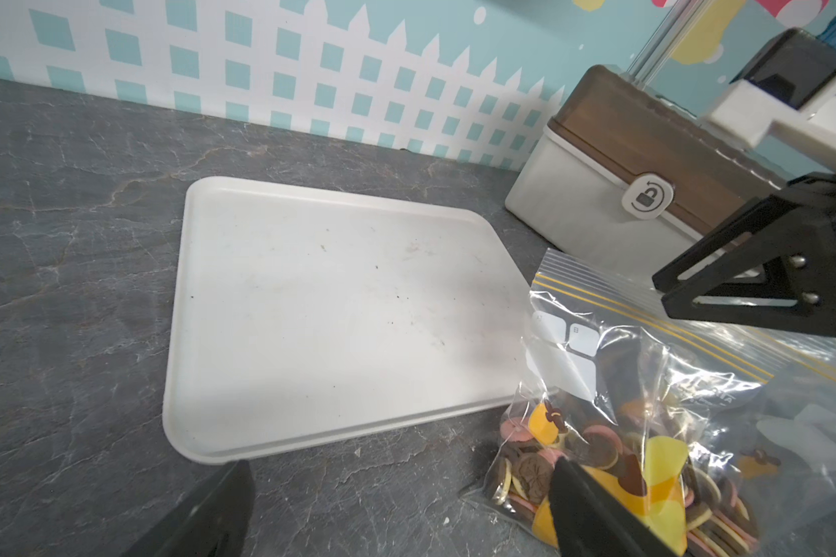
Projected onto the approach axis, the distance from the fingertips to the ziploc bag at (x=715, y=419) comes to 13.4 centimeters.
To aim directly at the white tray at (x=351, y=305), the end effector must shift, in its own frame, down.
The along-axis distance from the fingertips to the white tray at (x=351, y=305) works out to 21.8 centimeters.
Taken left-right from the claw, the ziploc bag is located 25.4 centimeters to the right.
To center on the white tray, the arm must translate left.
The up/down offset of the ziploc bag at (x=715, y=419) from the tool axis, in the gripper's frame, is 12.0 centimeters down.
